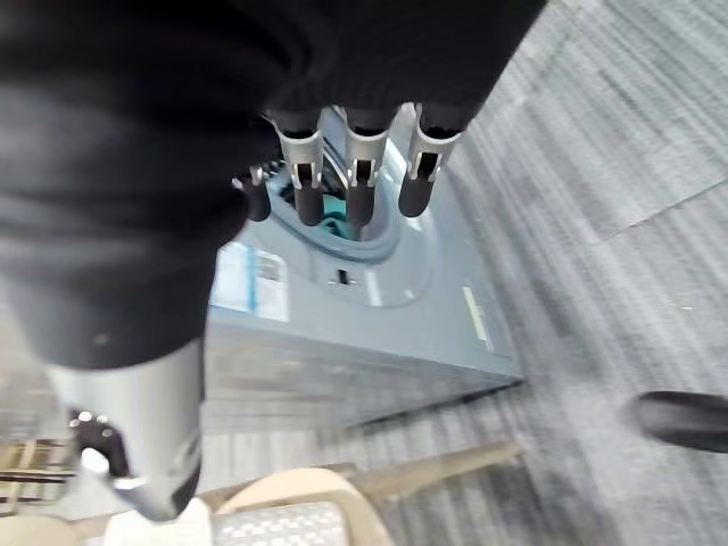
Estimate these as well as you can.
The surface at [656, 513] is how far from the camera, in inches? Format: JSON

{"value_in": 20.7}

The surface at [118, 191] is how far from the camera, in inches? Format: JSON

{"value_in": 2.5}

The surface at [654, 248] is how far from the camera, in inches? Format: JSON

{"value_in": 24.3}

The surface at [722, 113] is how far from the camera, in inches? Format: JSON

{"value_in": 23.7}

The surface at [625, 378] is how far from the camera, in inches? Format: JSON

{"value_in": 23.4}

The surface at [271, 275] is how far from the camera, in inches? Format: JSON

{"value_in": 13.6}

